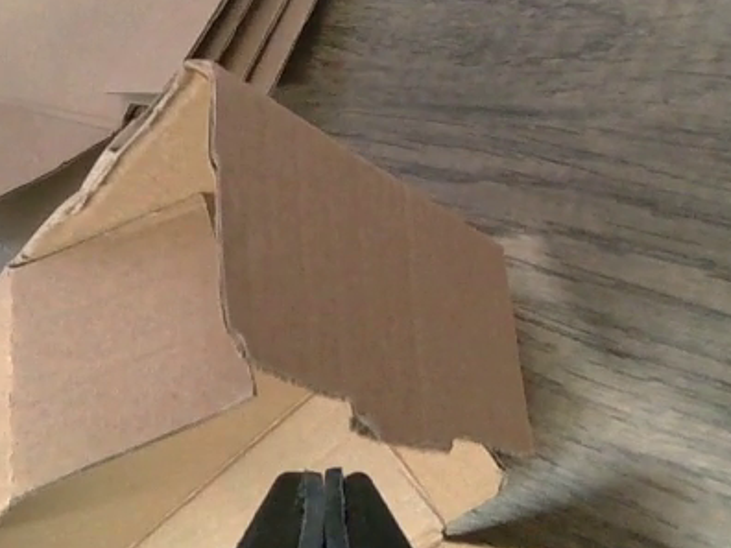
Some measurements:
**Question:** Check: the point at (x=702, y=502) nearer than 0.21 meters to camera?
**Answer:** yes

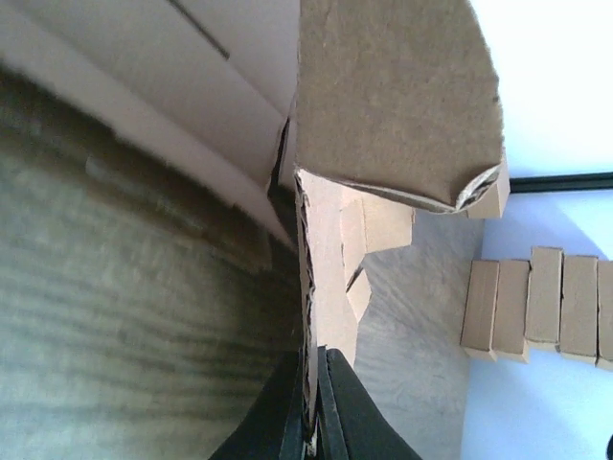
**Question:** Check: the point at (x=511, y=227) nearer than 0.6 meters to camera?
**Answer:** no

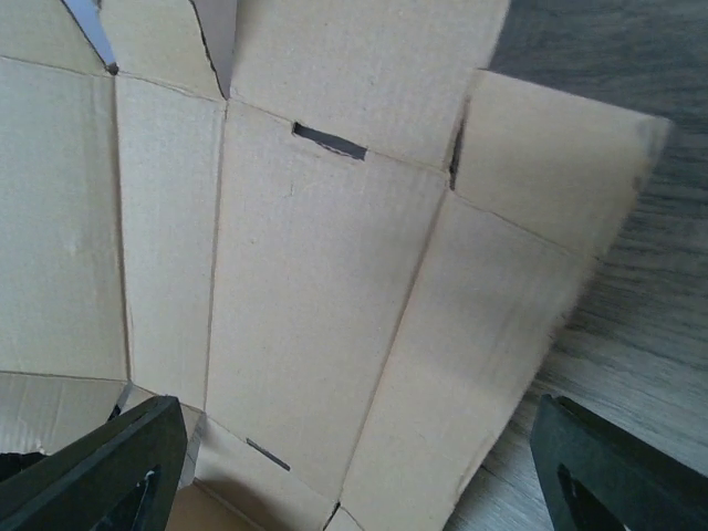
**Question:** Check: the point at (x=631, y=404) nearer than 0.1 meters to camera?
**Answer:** no

